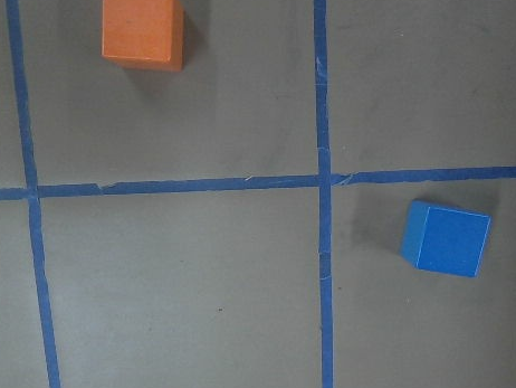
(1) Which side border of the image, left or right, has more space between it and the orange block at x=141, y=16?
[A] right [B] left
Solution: A
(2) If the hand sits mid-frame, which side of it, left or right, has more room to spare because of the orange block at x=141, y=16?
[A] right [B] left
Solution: A
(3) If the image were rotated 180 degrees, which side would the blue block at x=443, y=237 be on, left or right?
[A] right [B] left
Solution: B
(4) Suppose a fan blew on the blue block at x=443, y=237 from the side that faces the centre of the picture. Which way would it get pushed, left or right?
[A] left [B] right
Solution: B
